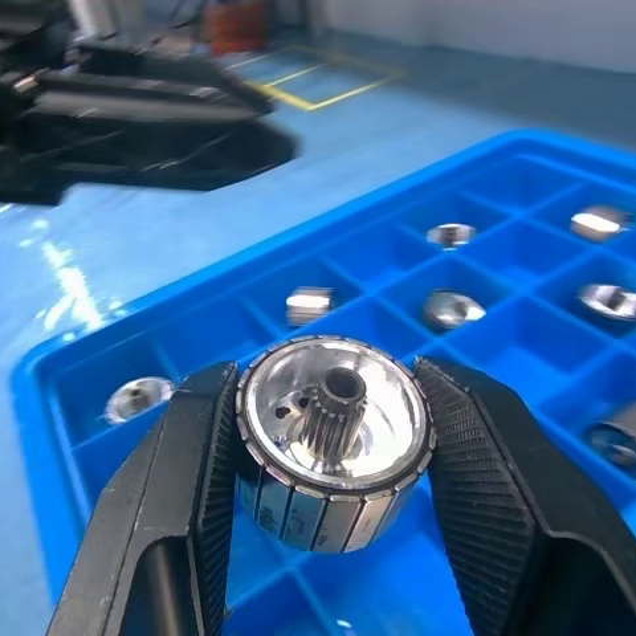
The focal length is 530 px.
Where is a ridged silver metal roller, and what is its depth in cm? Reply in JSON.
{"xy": [337, 433], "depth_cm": 8.1}
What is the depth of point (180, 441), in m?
0.07
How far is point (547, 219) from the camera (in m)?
0.30
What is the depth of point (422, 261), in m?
0.30
